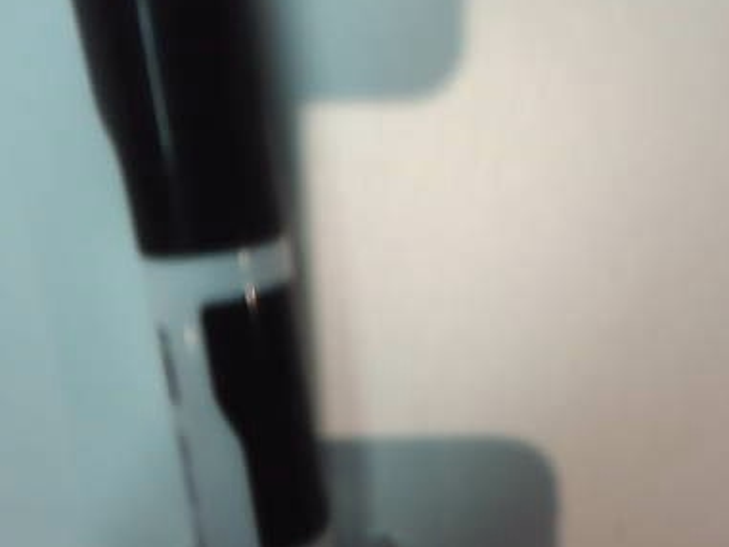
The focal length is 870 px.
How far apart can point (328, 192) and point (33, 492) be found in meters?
0.05

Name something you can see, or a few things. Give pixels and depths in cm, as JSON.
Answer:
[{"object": "black marker", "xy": [209, 274], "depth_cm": 8.3}]

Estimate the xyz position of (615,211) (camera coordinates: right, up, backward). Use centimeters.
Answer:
(2.7, 0.7, -9.4)

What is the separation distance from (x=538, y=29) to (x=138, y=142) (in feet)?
0.14

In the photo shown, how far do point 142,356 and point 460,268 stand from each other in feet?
0.12

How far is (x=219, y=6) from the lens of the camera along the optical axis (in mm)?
79

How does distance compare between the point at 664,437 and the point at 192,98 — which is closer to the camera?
the point at 192,98

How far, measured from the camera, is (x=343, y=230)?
0.09 meters

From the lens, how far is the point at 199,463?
89 millimetres

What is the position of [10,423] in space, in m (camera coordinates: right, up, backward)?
(-0.040, -0.017, -0.099)

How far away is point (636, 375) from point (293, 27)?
5.4cm

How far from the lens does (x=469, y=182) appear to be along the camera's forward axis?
9.3cm

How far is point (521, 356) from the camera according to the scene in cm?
9.8

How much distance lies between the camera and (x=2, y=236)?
0.09 metres

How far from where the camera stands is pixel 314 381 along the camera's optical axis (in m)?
0.10

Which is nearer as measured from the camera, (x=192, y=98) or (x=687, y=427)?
(x=192, y=98)

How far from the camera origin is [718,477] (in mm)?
103
